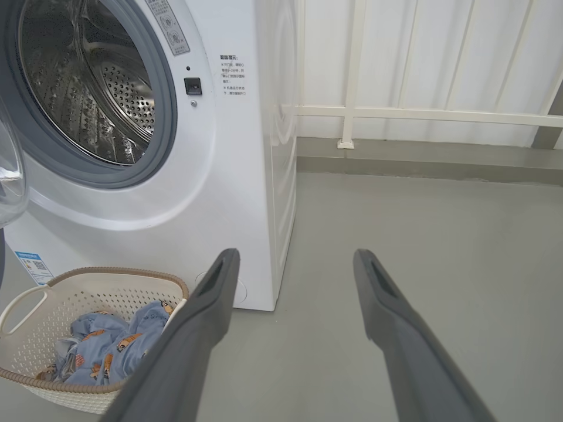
Along the optical axis, point (495, 224) is offset behind point (437, 281) by 176 millimetres.
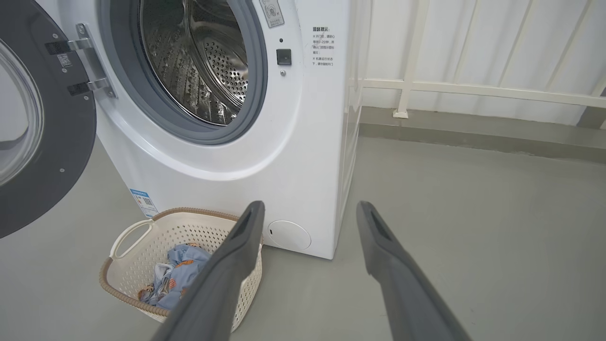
Along the optical axis, point (502, 41) is offset behind point (167, 304) by 432 millimetres.
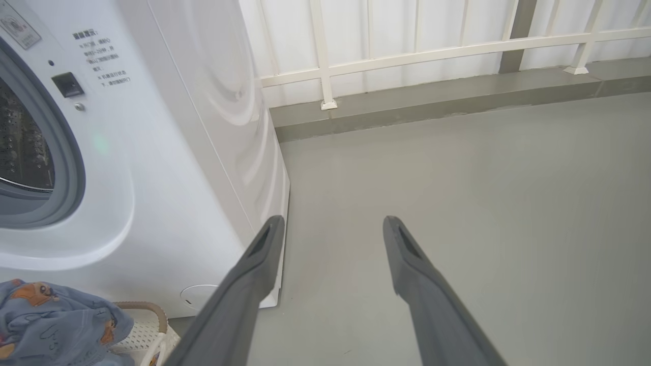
Along the optical axis, point (361, 138) is offset behind point (254, 105) by 454 millimetres.
